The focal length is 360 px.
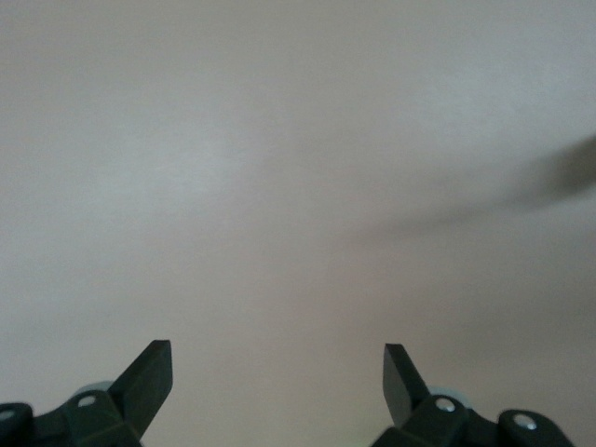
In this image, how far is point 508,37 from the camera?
1.781 ft

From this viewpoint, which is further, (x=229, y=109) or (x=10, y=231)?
(x=10, y=231)

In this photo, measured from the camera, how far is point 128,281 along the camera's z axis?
24.19 inches

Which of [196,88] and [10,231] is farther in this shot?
[10,231]

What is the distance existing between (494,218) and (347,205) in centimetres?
24.2

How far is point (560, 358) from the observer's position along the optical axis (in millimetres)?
622

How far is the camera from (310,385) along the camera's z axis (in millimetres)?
639

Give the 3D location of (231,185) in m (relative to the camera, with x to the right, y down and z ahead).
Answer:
(-0.113, -0.068, 0.585)

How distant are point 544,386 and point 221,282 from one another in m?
0.594

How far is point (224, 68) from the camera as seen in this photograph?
55.7 cm

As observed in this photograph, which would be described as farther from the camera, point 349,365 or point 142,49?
point 349,365

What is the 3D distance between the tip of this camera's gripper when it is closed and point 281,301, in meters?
0.456

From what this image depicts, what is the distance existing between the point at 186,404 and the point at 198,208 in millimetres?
360

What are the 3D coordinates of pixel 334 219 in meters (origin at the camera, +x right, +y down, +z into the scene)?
(0.055, -0.013, 0.591)

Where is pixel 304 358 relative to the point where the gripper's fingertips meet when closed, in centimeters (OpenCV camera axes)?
(1.7, 16.8, 46.7)

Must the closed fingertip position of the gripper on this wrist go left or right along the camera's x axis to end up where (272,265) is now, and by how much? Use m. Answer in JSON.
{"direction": "left", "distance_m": 0.038}

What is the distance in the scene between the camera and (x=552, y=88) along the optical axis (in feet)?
1.815

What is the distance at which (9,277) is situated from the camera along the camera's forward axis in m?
0.617

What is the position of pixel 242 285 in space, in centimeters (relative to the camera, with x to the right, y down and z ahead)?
(-9.9, 9.8, 61.2)

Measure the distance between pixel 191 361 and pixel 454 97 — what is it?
2.042 feet

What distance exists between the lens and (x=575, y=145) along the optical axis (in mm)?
566

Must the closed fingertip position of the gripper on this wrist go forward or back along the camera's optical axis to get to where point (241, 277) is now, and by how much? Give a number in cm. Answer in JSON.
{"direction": "forward", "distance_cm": 44.5}

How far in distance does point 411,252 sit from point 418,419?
1.710ft

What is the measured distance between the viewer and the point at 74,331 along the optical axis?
63.1cm

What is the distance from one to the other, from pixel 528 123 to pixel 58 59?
74.3cm
